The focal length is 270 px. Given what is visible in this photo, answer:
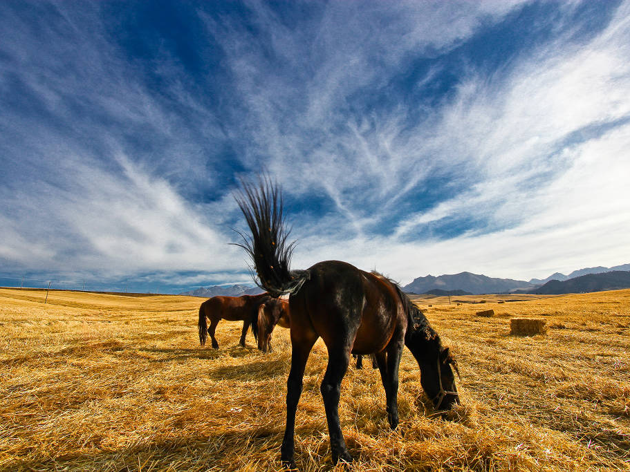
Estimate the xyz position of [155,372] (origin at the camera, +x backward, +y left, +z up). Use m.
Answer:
(-6.84, 3.99, -3.48)

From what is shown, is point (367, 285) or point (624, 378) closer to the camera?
point (367, 285)

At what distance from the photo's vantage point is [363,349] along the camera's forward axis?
415 cm

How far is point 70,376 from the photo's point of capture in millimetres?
6400

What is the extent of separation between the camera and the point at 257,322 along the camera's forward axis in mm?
11131

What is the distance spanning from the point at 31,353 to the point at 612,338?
20518 millimetres

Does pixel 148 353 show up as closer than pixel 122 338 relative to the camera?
Yes

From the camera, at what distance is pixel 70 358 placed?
813 centimetres

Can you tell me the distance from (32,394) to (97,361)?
287 centimetres

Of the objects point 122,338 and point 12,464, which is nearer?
point 12,464

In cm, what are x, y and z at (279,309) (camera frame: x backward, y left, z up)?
(-1232, 158, -339)

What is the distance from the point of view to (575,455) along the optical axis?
117 inches

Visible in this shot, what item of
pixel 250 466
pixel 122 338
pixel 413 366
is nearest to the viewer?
pixel 250 466

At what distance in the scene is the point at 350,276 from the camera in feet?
12.5

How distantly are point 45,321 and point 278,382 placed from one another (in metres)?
22.0

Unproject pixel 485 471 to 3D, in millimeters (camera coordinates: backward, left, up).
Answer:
(-2660, -1671, -2322)

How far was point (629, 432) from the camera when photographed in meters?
3.71

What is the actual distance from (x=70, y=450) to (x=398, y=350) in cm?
449

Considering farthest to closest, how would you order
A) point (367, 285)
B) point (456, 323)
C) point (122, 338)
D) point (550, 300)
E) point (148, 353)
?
point (550, 300)
point (456, 323)
point (122, 338)
point (148, 353)
point (367, 285)

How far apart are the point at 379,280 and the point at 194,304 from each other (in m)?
80.0

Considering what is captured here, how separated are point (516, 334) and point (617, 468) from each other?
12911mm

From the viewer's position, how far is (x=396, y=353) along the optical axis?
14.4 feet

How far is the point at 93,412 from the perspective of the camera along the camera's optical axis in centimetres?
432
